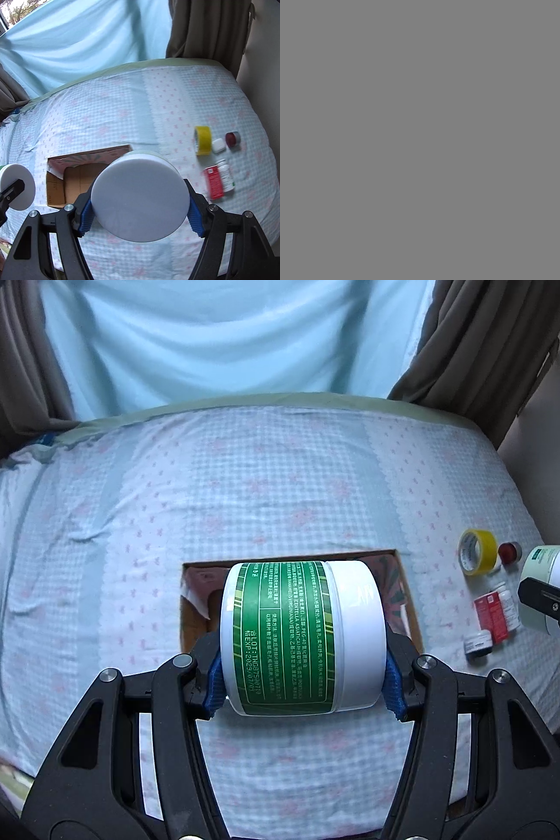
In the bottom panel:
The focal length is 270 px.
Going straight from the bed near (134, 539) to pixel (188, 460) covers twenty-one centimetres.
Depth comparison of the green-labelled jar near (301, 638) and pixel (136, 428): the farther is pixel (136, 428).
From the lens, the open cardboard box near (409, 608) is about thirty-three centimetres away.
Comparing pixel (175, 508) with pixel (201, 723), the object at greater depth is pixel (175, 508).
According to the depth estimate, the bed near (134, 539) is forty-six centimetres from the camera.
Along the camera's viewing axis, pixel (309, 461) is fifty-four centimetres out.
